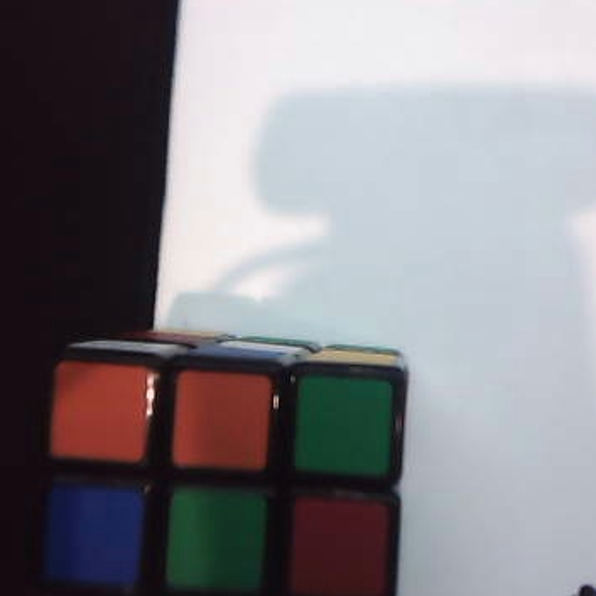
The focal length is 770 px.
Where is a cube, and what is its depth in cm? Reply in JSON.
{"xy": [216, 552], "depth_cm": 11.8}
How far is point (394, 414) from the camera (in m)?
0.119
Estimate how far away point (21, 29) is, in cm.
17.5
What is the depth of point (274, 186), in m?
0.176
